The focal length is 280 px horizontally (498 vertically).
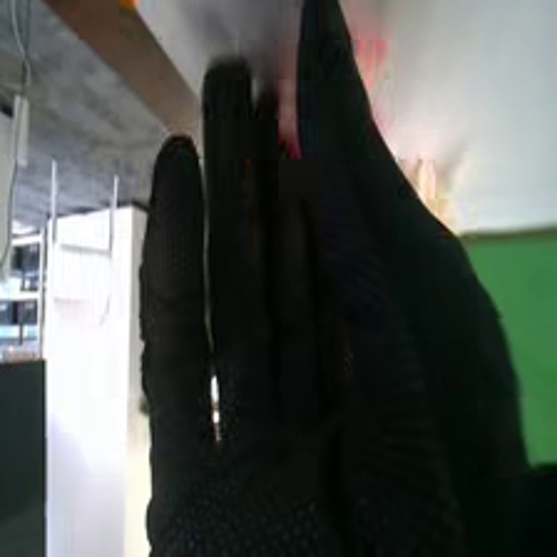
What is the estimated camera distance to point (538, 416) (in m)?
0.350

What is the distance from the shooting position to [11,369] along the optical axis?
491 millimetres

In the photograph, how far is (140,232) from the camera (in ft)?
8.855

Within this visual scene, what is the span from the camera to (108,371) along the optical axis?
2585 millimetres

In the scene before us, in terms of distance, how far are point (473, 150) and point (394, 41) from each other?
0.312ft

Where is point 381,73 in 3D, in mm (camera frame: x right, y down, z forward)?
(45, -51, 125)

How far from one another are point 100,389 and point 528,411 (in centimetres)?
302.5

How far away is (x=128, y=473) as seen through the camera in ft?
8.258

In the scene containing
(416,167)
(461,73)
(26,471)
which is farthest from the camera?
(26,471)

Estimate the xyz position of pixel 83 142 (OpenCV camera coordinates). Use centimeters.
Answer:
(-129.7, -49.3, 182.5)

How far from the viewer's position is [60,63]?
4.497ft

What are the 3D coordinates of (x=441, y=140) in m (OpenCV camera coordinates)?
(0.094, -0.045, 0.164)

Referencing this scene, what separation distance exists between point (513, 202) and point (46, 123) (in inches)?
86.15

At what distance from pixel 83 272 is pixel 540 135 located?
314.9 cm

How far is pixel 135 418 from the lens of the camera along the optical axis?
8.633 ft

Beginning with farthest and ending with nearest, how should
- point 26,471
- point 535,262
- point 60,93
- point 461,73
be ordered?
point 60,93, point 26,471, point 535,262, point 461,73

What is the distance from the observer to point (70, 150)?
186.7 cm

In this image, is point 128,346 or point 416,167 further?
point 128,346

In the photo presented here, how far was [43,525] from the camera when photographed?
532 mm

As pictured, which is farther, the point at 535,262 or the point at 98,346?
the point at 98,346

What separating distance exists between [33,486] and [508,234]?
80.5 centimetres

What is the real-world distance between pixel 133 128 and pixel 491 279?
193.7cm
